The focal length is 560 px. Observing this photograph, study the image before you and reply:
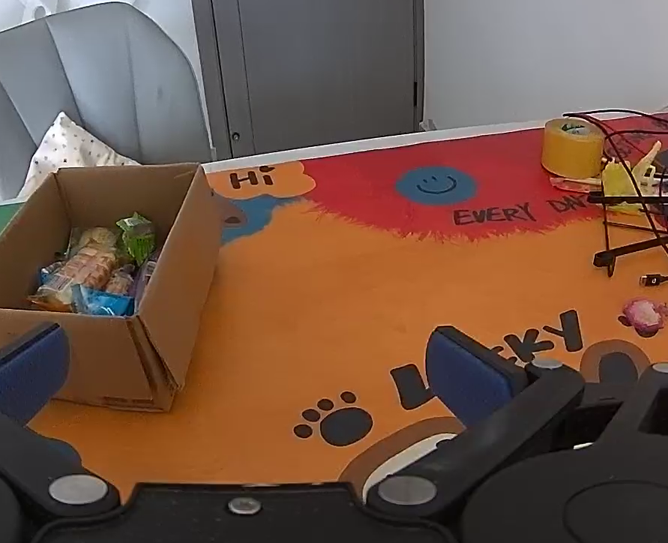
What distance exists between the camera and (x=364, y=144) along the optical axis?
2.411 feet

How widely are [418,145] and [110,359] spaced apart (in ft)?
1.68

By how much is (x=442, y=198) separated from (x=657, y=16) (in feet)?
2.20

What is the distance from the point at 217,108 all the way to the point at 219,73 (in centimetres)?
14.5

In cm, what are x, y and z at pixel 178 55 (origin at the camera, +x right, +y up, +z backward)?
(-30.2, 42.3, -101.5)

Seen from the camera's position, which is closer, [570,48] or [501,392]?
[501,392]

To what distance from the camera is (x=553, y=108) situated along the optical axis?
1313 millimetres

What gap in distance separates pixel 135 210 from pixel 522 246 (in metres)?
0.38

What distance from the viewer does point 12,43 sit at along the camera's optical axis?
0.88 meters

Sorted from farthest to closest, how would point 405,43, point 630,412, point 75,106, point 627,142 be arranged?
point 405,43
point 75,106
point 627,142
point 630,412

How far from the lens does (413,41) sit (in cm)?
209.4

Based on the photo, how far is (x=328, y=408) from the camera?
400mm

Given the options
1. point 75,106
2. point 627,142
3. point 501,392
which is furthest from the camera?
point 75,106

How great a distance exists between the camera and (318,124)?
7.292ft

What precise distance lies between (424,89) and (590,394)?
2262mm

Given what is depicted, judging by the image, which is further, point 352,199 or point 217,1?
point 217,1

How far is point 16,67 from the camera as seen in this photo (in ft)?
2.88

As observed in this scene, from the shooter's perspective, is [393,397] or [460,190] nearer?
[393,397]

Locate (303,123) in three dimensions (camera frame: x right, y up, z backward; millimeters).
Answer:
(-118, 595, -2206)

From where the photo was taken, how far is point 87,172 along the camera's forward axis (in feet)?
1.59

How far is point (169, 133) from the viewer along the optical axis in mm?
1076

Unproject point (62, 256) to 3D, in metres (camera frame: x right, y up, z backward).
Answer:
(-0.258, 0.010, -0.493)

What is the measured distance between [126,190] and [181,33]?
1633 mm
